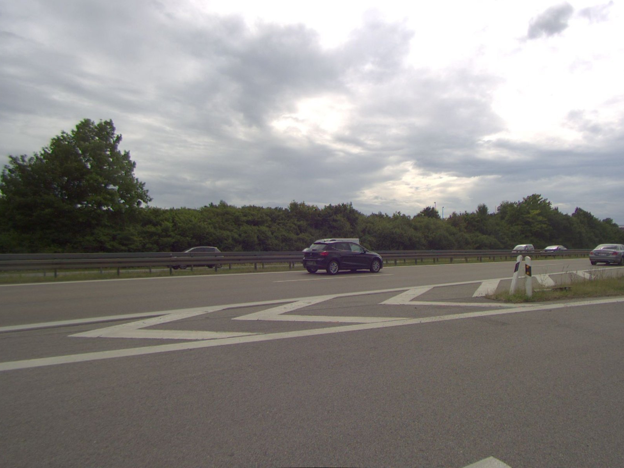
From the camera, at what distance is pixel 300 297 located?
361 inches

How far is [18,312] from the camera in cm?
732

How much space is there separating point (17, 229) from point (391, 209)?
52.5m

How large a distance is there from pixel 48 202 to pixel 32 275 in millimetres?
20170

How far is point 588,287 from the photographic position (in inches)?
423

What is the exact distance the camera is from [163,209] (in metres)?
37.9

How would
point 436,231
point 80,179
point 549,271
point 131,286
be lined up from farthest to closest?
point 436,231 > point 80,179 > point 549,271 > point 131,286

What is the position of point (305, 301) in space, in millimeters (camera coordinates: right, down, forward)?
(-139, 1454, 8554)

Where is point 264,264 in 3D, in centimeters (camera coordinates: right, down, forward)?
(-188, 118, 1535)

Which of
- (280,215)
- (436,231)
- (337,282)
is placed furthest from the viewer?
(436,231)

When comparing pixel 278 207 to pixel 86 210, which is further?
pixel 278 207

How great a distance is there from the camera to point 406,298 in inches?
357

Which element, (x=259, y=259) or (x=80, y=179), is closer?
(x=259, y=259)

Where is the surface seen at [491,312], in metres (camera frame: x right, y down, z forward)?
(3.62, 1.52, 7.59)

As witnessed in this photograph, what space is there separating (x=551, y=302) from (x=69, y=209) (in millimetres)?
33582

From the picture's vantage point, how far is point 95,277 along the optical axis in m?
13.7

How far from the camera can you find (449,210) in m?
70.6

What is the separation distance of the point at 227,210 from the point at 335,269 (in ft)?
92.1

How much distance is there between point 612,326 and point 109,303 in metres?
9.55

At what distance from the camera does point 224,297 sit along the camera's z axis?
29.1 feet

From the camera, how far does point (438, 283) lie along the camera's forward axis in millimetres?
12230

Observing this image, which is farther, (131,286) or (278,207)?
(278,207)

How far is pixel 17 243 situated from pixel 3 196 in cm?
504
